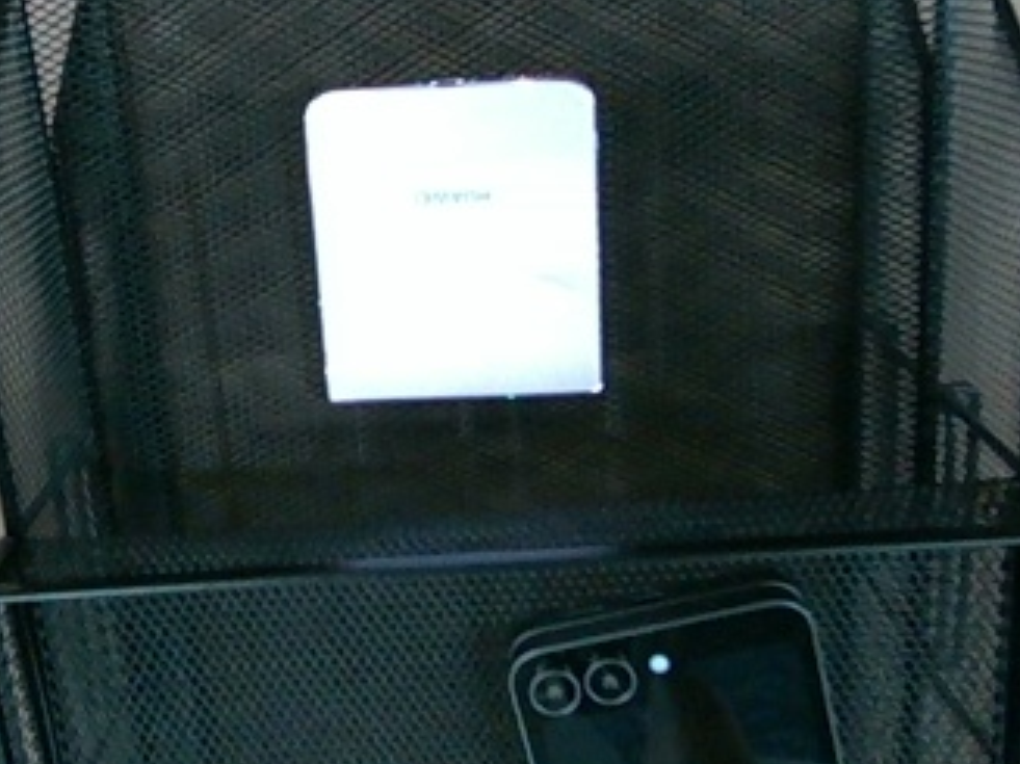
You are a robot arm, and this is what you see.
Measured side to side, is the white phone near (453, 241) larger than 0.03 metres? (Y/N)
Y
hey which is further back, the basket or the white phone near (453, 241)
the basket
distance from camera to the black phone near (597, 762), in m?
0.286 metres
